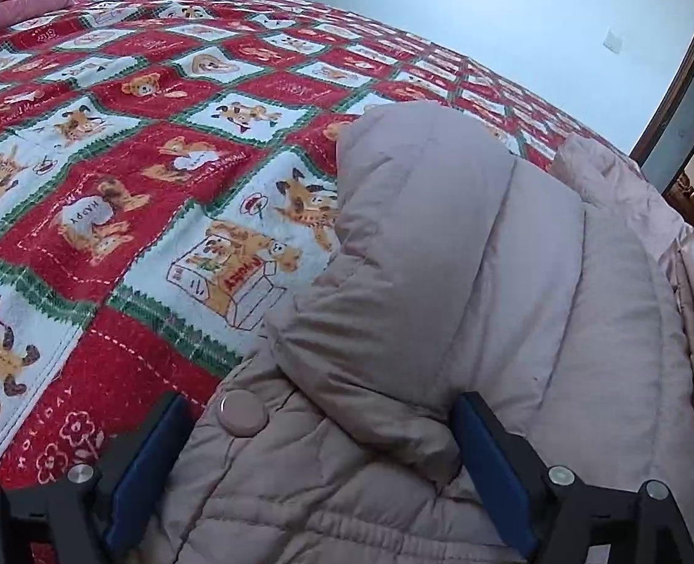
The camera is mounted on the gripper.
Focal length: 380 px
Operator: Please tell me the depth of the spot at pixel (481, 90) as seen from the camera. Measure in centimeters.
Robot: ~57.8 cm
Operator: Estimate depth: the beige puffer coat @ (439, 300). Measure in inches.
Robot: ~4.2 in
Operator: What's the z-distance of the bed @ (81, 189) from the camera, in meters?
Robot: ~0.150 m
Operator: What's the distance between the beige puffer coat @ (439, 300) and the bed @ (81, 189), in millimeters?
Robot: ~170 mm
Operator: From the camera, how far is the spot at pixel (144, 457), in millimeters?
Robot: ~72 mm
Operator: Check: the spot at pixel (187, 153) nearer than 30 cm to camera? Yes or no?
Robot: yes
